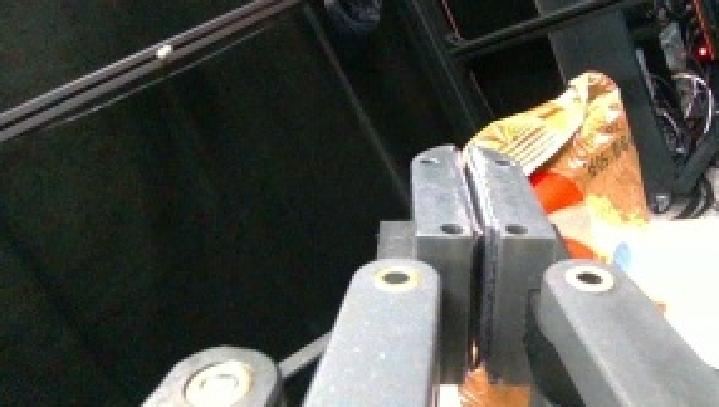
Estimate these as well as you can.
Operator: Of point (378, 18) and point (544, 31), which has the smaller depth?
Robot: Looks like point (544, 31).
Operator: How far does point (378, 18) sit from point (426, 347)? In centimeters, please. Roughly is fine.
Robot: Approximately 139 cm.
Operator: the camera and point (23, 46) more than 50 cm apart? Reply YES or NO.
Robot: YES
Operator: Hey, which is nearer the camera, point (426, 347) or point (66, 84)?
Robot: Point (426, 347) is closest.
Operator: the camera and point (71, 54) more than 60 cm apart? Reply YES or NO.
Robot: YES
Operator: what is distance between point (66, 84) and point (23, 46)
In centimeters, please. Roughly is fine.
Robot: ~9 cm
